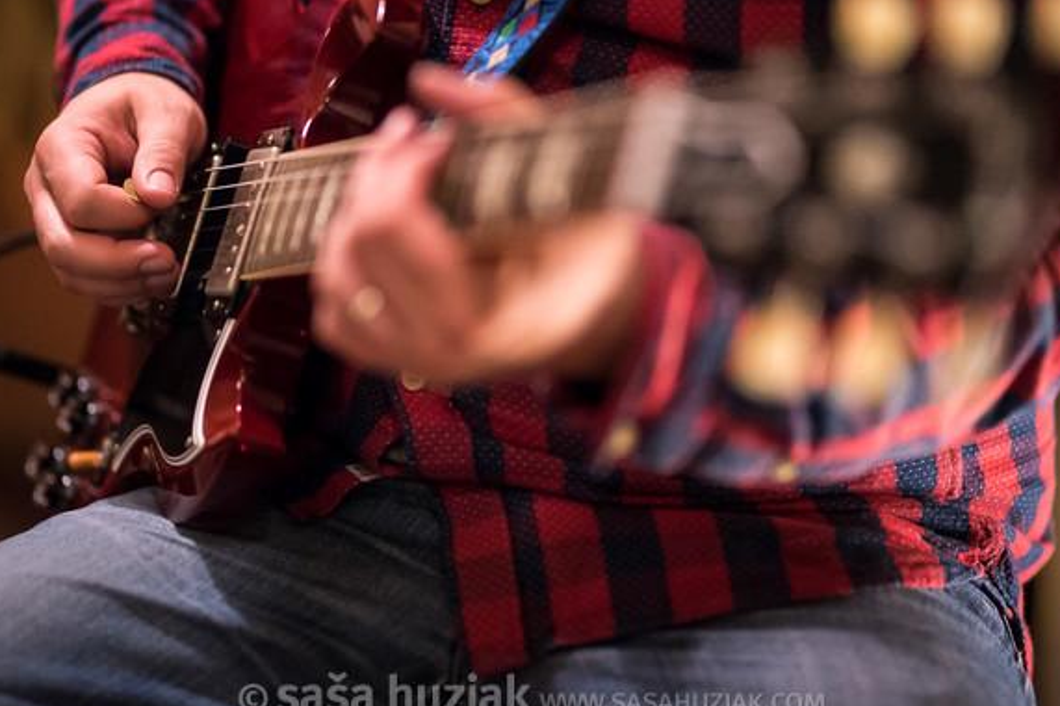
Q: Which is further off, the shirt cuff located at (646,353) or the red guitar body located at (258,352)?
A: The red guitar body is further away.
